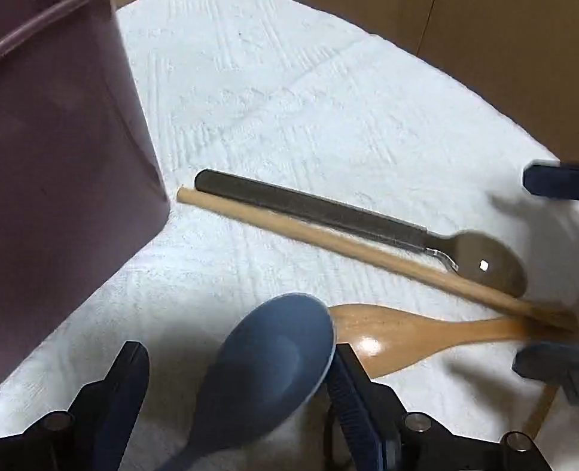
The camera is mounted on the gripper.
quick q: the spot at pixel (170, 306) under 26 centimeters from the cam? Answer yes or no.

yes

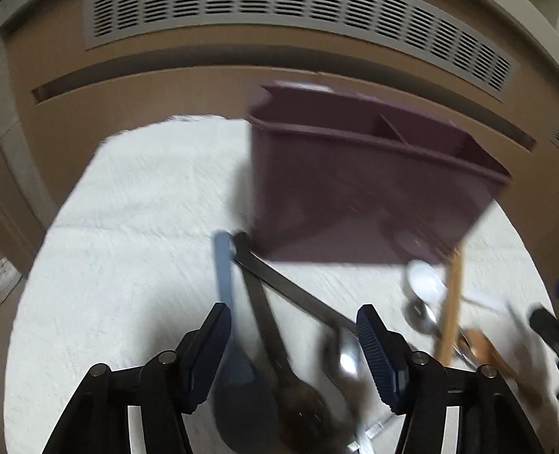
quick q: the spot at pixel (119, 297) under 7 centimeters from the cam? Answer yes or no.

no

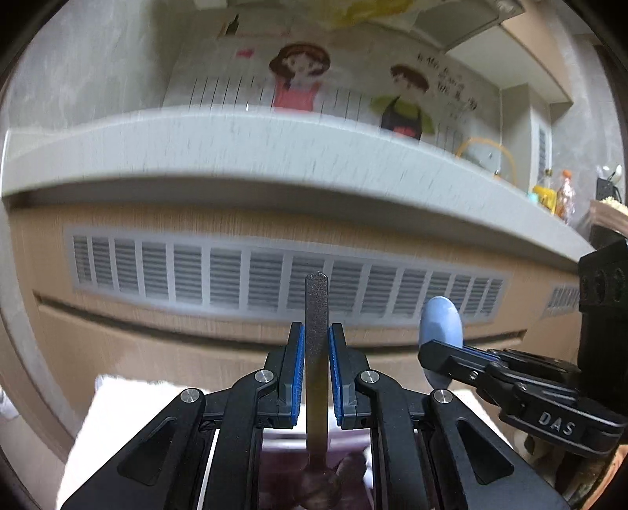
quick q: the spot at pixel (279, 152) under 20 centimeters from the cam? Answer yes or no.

yes

